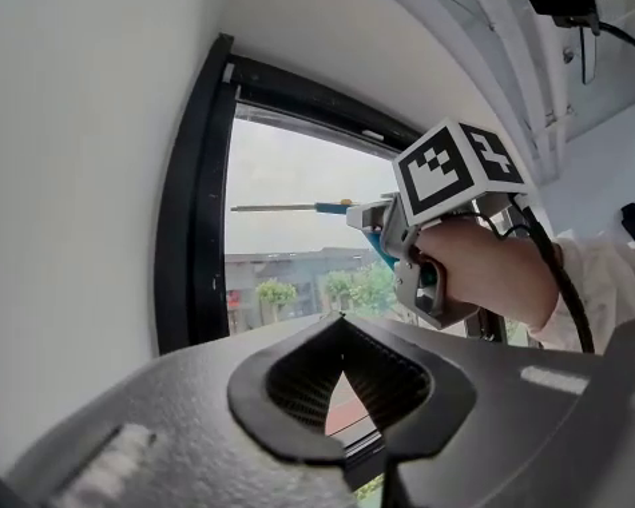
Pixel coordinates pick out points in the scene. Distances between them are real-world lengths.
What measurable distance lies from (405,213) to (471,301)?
9.5 cm

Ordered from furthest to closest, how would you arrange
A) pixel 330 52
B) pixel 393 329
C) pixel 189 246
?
pixel 330 52 > pixel 189 246 > pixel 393 329

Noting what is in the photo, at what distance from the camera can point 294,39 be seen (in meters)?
0.32

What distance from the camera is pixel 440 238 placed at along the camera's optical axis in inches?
5.59

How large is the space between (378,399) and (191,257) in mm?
246

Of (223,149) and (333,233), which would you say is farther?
(333,233)

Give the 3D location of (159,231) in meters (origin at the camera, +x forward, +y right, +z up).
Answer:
(0.206, -0.184, 0.019)

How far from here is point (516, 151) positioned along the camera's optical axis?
32.01 inches

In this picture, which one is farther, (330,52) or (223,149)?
(330,52)

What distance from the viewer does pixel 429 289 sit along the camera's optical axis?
0.17 m

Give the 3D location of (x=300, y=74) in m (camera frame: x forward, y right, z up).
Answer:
(0.419, -0.060, 0.483)

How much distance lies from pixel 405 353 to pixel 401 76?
0.70 m

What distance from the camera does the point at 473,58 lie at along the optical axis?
16.24 inches

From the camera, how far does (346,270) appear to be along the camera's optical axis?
51.4 cm

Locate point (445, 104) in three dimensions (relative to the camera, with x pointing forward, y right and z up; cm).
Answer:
(52.6, 47.0, 53.6)

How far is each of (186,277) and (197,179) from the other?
0.13 meters

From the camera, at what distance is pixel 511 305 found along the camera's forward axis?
11.3cm

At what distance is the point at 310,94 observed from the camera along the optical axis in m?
0.37

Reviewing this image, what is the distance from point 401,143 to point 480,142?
0.55 metres

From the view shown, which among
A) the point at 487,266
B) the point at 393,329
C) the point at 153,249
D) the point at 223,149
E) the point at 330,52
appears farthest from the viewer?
the point at 330,52

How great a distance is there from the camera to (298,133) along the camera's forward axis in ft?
1.61

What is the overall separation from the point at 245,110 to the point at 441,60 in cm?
58.0

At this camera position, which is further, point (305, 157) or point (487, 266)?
point (305, 157)
